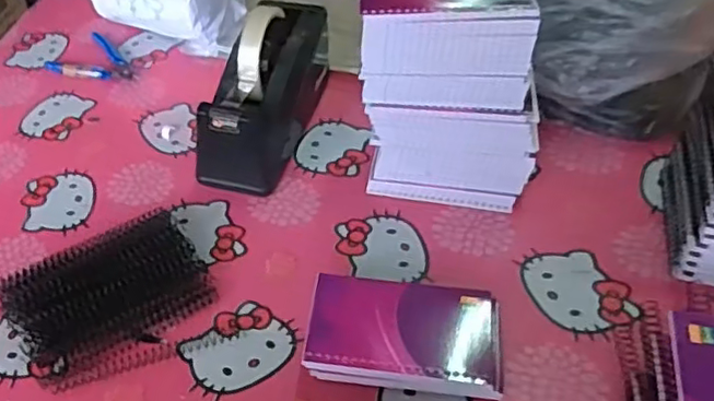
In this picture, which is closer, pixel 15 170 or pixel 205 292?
pixel 205 292

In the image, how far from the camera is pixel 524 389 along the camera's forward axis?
19.81 inches

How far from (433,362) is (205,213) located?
0.263 m

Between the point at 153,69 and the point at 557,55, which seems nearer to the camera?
the point at 557,55

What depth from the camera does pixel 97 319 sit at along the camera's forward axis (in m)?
0.515

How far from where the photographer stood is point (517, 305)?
1.831 ft

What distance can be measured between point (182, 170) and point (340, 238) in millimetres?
185

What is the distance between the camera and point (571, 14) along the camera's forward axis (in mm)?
667

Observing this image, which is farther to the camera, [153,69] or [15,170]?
[153,69]

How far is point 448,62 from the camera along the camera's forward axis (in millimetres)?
567

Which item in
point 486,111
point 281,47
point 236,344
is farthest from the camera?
point 281,47

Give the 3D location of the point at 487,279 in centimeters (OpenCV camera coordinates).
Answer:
(10.5, 6.6, 57.7)

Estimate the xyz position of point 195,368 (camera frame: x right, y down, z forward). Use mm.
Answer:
(-125, 130, 504)

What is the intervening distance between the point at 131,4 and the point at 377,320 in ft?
1.749

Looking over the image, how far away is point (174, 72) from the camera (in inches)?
31.15

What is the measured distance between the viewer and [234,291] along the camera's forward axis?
0.555m

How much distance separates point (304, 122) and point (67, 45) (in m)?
0.366

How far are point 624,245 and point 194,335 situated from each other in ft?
1.208

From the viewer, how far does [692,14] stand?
0.653 m

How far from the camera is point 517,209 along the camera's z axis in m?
0.634

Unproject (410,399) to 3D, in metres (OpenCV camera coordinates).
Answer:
(0.038, 0.144, 0.494)

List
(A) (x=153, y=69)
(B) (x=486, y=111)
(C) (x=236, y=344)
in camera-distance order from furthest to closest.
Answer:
(A) (x=153, y=69)
(B) (x=486, y=111)
(C) (x=236, y=344)

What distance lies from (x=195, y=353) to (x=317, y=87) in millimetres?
335
